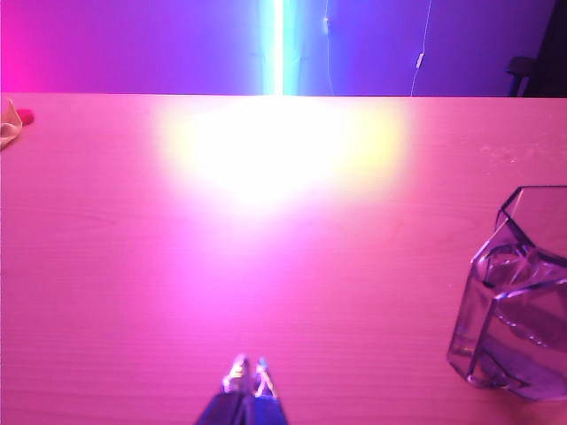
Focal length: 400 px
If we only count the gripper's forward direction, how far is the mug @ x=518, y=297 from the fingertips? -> 7.2 cm
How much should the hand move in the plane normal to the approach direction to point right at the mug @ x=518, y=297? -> Right 10.7 cm; down 3.8 cm
